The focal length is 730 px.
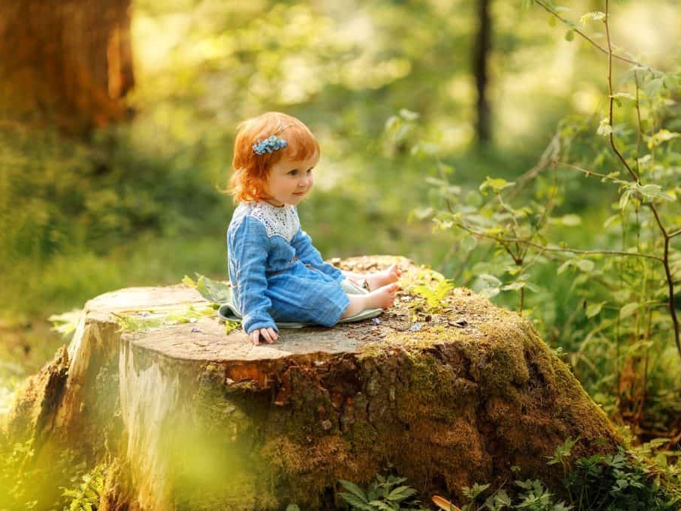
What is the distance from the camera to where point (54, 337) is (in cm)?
491

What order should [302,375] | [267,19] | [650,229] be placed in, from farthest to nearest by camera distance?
[267,19] → [650,229] → [302,375]

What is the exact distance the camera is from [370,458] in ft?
9.24

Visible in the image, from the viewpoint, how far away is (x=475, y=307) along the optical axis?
3.31m

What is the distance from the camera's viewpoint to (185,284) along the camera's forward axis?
3.86 m

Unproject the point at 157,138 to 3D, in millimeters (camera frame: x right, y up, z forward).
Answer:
(-2005, 1284, 7938)

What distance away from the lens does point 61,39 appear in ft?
23.3

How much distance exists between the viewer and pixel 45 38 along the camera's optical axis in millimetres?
7043

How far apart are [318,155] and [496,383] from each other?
121cm

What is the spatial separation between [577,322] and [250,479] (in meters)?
2.61

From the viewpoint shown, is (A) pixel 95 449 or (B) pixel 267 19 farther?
(B) pixel 267 19

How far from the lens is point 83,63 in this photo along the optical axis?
7308 mm

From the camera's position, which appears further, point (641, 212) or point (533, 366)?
point (641, 212)

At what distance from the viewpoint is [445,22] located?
10.2m

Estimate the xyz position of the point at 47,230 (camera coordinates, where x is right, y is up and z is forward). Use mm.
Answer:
(-2435, 211, 6014)

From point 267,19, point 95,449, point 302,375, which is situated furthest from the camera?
point 267,19

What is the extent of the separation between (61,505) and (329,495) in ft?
4.03

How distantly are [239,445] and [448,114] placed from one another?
905 cm

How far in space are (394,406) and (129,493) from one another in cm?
114

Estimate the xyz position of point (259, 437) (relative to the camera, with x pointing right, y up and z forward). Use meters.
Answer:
(-0.30, -0.68, 2.71)

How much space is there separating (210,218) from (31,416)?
166 inches

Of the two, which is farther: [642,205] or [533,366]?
[642,205]

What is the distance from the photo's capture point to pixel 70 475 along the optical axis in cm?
322
